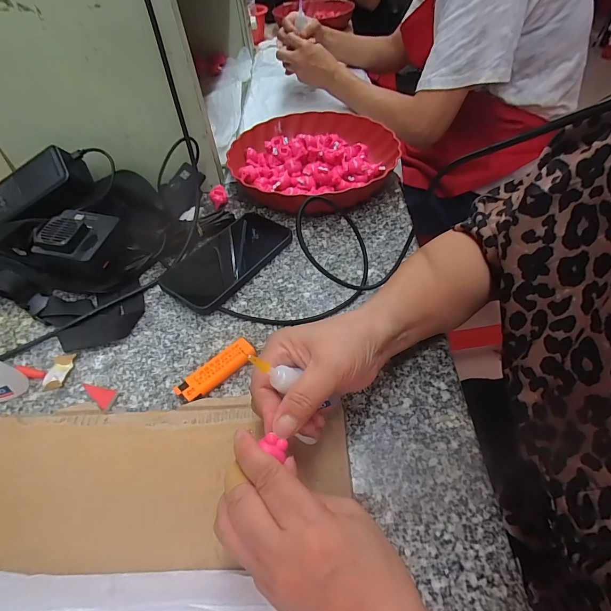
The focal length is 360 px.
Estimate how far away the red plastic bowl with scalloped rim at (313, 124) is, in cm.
53.8
